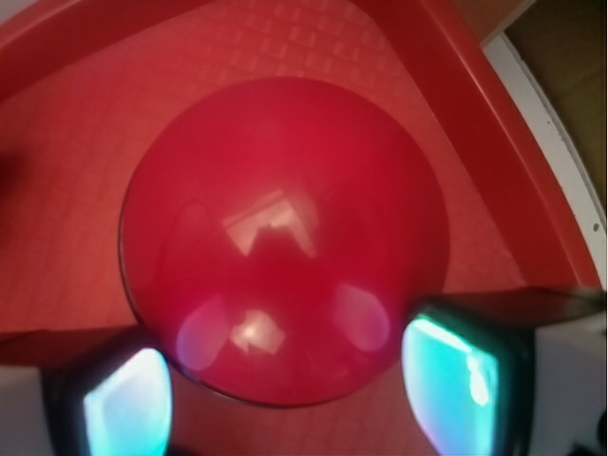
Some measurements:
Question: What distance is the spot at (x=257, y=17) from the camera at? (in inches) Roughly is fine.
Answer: It's 4 inches away.

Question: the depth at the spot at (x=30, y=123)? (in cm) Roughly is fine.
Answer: Its depth is about 10 centimeters.

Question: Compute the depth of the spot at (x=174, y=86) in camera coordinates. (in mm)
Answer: About 104 millimeters.

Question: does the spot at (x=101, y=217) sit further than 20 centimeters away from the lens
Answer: no

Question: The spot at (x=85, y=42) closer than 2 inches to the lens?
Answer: no

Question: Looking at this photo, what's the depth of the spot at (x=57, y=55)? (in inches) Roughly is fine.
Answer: Approximately 4 inches.

